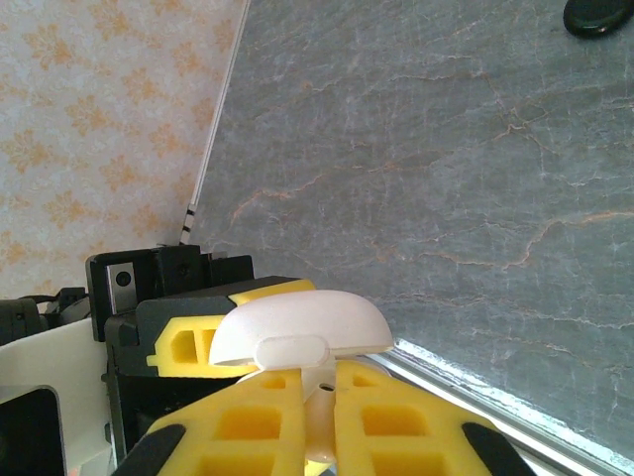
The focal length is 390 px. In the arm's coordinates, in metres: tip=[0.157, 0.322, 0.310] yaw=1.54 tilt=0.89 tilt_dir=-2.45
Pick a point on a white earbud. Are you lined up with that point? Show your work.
White earbud: at (319, 409)
Where the gripper would land if lowered vertically: (546, 321)
Error right in the image ≈ 0.003 m
Error up in the image ≈ -0.005 m
Image right, in the arm's axes = (cos(yaw), sin(yaw)) = (cos(1.54), sin(1.54)) = (0.031, 1.000)
Image up, in the arm's axes = (-sin(yaw), cos(yaw)) = (-1.000, 0.031)
Move = error right · image right + error up · image up = 0.003 · (0.031, 1.000) + (-0.005) · (-1.000, 0.031) = (0.005, 0.003) m
New position = tip + move = (0.157, 0.322) + (0.005, 0.003) = (0.162, 0.325) m
Length of the move = √(0.005² + 0.003²) = 0.006 m
Lined up (within 0.02 m)? 0.006 < 0.02, so yes
